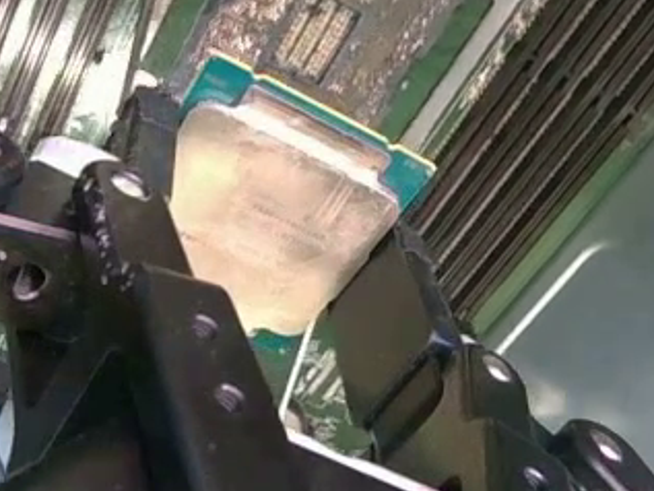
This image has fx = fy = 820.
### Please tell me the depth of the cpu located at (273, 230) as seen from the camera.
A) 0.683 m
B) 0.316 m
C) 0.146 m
C)

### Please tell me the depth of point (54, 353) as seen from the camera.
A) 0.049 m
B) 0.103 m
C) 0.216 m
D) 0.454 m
B)

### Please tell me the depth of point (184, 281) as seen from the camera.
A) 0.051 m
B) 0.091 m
B)

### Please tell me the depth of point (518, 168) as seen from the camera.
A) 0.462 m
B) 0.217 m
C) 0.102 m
B)

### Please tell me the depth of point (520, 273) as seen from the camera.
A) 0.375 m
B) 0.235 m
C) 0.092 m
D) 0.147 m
B)

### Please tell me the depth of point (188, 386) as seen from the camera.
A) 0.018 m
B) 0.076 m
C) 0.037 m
B)

